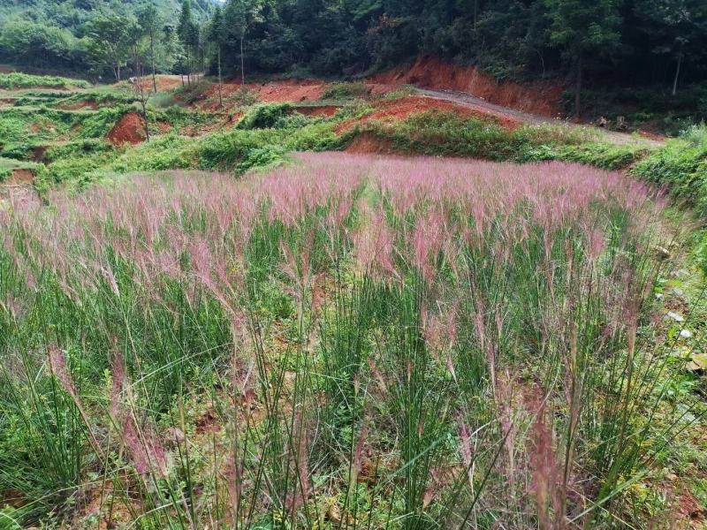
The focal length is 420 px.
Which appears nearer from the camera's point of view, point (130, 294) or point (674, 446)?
point (674, 446)

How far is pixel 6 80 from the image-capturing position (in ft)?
146

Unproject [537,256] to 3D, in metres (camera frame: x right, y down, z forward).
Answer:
(1.21, -0.05, 2.76)

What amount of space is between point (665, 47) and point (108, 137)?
103ft

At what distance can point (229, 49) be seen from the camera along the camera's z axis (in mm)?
42031

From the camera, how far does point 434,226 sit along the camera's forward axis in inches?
83.5

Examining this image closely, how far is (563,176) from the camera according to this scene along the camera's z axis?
6.34 m

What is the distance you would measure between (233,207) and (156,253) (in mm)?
1389

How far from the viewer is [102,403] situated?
1.71 m

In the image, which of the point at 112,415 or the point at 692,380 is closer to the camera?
the point at 112,415

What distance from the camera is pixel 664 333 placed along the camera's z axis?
7.91 ft

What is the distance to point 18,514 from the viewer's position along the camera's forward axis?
1.39 m

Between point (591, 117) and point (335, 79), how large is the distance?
23.2 metres

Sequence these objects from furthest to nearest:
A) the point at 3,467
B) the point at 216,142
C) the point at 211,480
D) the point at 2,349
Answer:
the point at 216,142 → the point at 2,349 → the point at 3,467 → the point at 211,480

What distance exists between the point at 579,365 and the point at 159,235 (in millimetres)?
2454

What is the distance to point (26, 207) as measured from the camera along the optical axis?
3.87 metres

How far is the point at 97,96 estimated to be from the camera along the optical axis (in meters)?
35.5

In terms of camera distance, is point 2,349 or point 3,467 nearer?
point 3,467

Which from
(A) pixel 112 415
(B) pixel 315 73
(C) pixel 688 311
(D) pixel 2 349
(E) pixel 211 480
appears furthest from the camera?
(B) pixel 315 73

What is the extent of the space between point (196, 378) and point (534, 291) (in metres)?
1.86

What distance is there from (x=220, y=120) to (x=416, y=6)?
1712 cm

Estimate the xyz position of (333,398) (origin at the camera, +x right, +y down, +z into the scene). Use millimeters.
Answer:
(-84, 564, 1775)

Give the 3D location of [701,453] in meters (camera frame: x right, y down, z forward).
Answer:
(1.38, 0.75, 1.68)
